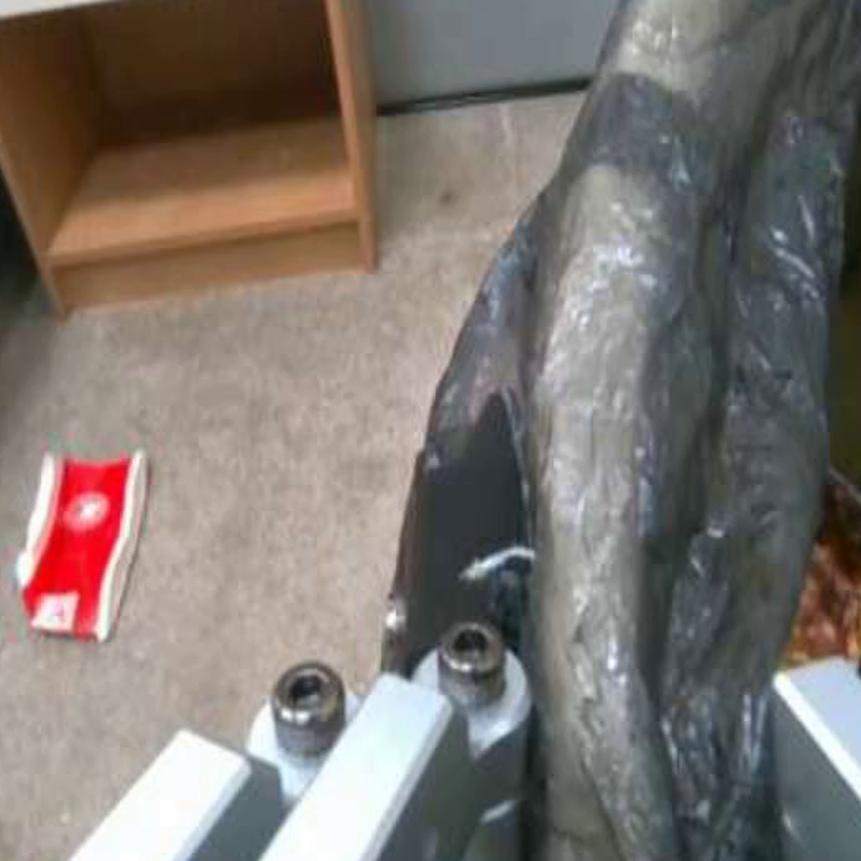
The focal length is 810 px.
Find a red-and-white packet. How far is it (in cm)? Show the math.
Location: (71, 570)
Edges: (29, 524), (134, 552)
Size in the image = √((134 − 29)² + (552 − 524)²) = 109 px
Physical size ≈ 10.5 cm
Depth = focal length × physical size ÷ size in the image = 810 × 10.5 ÷ 109 = 78.0 cm
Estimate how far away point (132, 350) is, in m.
0.919
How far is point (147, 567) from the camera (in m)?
0.730
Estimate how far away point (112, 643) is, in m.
0.685
